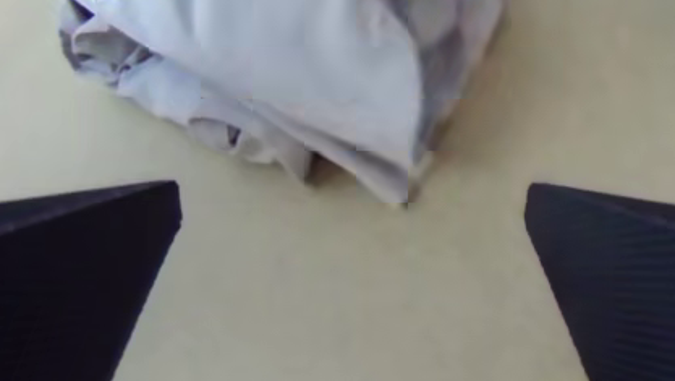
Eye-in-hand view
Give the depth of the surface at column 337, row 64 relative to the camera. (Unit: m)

0.252

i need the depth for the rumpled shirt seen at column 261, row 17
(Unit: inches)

10.4

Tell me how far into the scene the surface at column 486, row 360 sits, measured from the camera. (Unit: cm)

23.2

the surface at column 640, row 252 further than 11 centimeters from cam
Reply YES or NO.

NO.

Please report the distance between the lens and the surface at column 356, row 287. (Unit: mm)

270

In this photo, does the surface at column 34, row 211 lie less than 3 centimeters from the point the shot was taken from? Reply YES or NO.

NO.

